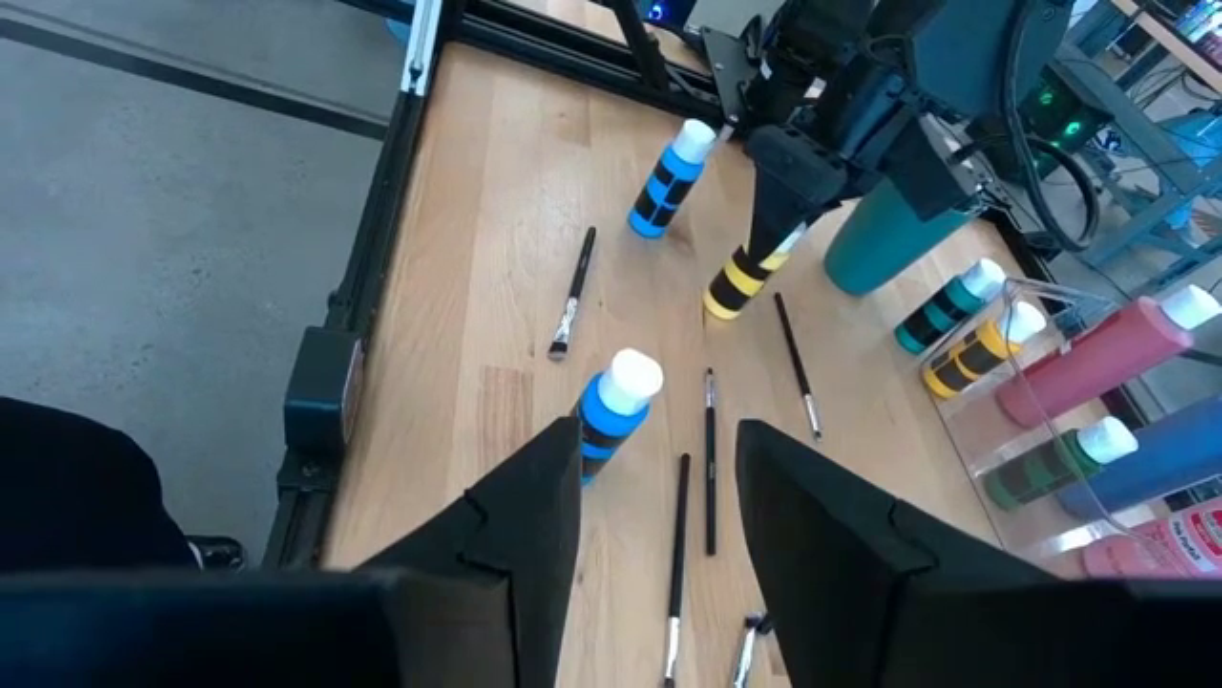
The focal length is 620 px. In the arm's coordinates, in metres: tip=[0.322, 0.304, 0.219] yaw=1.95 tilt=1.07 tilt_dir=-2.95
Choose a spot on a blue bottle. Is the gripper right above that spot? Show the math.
Blue bottle: pixel (680, 165)
Going straight down, the gripper lands at: (462, 686)
Error right in the image ≈ 0.103 m
Error up in the image ≈ 0.347 m
Image right, in the arm's axes = (cos(yaw), sin(yaw)) = (cos(1.95), sin(1.95)) = (-0.370, 0.929)
Image up, in the arm's axes = (-sin(yaw), cos(yaw)) = (-0.929, -0.370)
Move = error right * image right + error up * image up = 0.103 * (-0.370, 0.929) + 0.347 * (-0.929, -0.370) = (-0.360, -0.033) m
Target = tip + move = (0.322, 0.304) + (-0.360, -0.033) = (-0.038, 0.271) m
Length of the move = sqrt((-0.360)^2 + (-0.033)^2) = 0.362 m
Lined up (within 0.02 m)? 0.362 >= 0.02, so no
